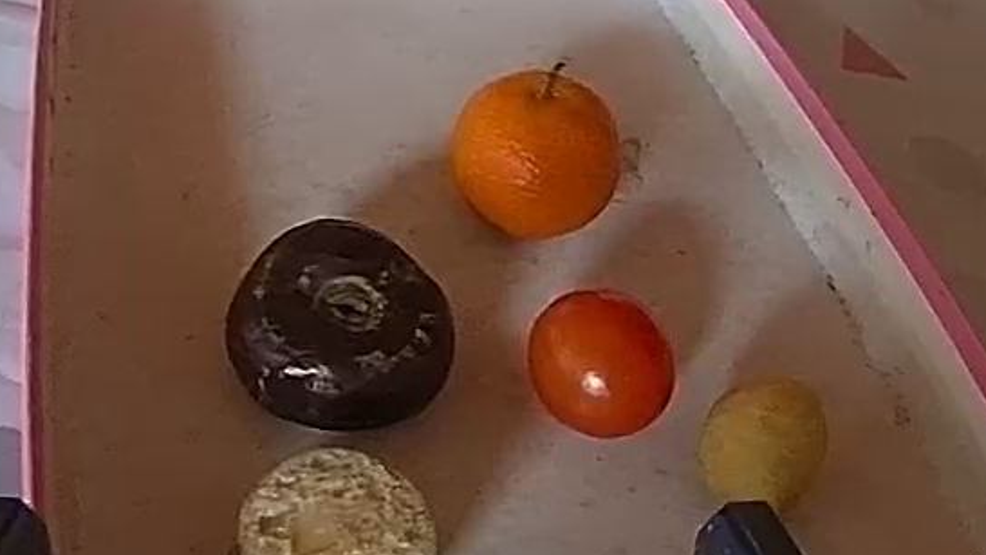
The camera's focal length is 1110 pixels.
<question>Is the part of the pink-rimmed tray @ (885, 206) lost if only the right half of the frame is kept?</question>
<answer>No.</answer>
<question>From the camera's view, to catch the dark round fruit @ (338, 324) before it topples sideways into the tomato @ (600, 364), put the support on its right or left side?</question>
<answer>Right.</answer>
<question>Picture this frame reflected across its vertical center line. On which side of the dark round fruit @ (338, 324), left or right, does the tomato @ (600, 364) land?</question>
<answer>Left.</answer>
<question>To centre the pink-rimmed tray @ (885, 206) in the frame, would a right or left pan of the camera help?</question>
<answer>Right.</answer>
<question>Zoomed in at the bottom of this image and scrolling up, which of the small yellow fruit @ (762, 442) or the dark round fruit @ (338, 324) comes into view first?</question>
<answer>The small yellow fruit.</answer>
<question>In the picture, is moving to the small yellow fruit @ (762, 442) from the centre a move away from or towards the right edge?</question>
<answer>Towards.</answer>
